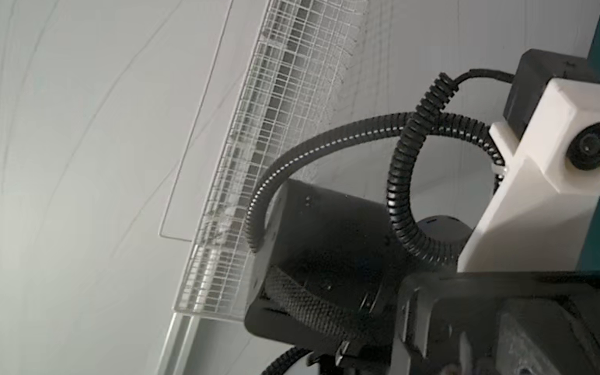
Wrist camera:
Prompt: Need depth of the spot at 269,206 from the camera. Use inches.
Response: 10.5 inches

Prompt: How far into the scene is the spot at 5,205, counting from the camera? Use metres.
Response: 0.677 metres

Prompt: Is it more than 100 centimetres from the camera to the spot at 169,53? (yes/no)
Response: no

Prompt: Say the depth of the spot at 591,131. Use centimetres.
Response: 14.3 centimetres

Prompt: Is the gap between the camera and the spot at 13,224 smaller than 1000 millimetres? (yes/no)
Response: yes

